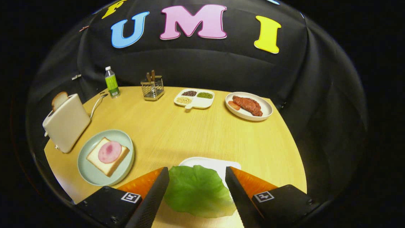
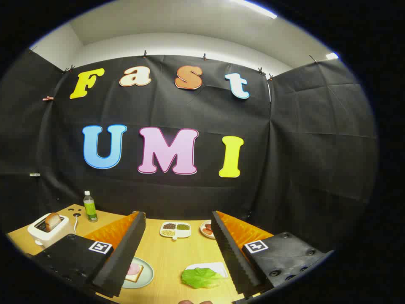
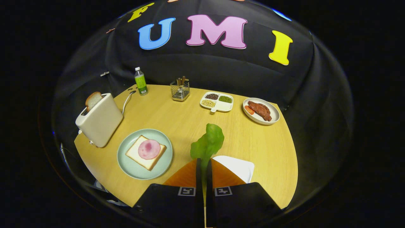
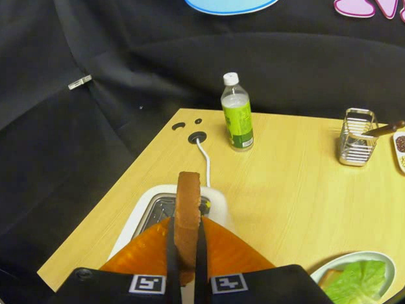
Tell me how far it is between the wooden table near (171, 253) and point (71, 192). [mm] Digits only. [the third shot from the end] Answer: 843
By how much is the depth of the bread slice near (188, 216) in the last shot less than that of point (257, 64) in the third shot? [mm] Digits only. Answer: 378
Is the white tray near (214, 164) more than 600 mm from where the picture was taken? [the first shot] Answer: no
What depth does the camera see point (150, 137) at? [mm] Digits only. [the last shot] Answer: 874
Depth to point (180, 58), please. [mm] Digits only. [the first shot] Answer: 583
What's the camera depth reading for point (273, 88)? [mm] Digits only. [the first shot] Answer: 653
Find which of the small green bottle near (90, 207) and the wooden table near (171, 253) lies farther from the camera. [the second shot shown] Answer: small green bottle
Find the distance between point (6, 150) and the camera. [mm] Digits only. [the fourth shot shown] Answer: 445
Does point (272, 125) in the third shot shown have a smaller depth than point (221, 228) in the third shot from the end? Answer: no
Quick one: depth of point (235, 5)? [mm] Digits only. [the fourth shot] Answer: 411
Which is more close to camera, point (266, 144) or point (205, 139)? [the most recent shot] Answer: point (266, 144)
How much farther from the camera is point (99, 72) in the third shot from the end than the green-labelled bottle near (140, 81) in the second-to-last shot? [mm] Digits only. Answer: 162
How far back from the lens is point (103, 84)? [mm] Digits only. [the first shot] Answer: 702
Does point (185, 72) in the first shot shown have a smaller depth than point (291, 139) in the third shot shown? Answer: no
